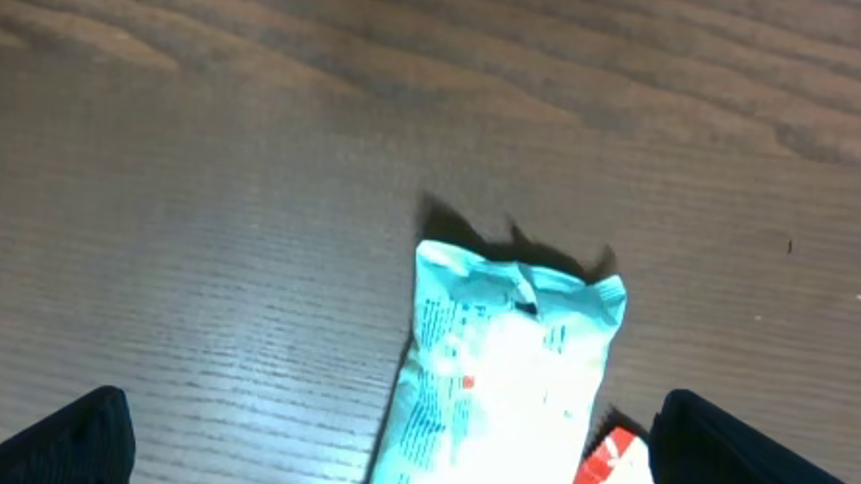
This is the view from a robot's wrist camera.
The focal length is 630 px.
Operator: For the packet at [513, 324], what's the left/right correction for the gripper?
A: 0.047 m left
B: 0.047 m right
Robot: B
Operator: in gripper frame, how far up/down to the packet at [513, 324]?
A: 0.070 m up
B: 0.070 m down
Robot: B
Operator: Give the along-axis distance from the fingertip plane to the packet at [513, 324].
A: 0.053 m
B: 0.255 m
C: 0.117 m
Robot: C
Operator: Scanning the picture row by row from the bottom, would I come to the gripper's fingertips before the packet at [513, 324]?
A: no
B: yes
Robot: B
